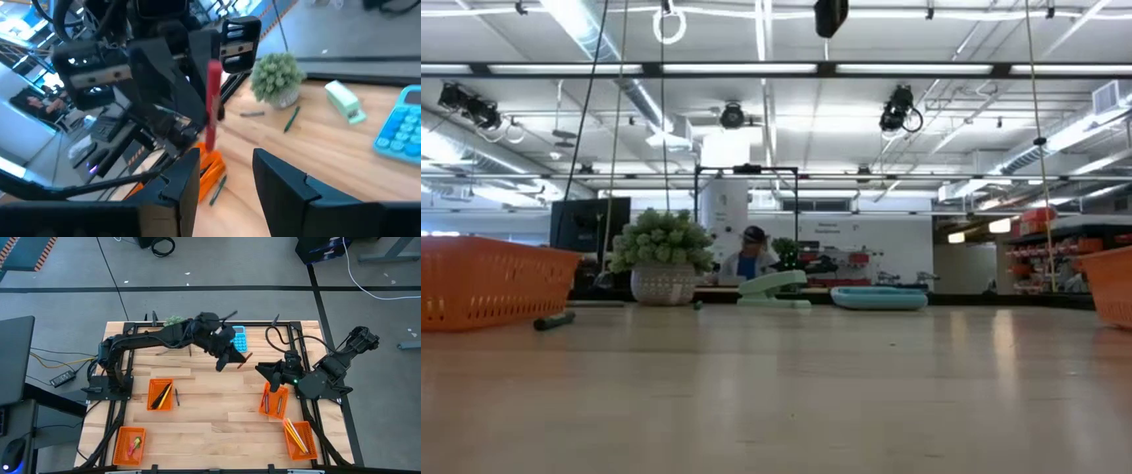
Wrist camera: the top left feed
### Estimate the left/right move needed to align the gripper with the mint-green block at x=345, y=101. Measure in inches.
Just about 10.8 inches to the right.

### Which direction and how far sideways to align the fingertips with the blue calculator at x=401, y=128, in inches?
About 12.9 inches to the right, I think.

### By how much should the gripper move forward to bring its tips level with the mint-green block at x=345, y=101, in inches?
Approx. 13.1 inches.

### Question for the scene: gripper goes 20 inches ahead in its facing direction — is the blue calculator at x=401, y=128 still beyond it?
No.

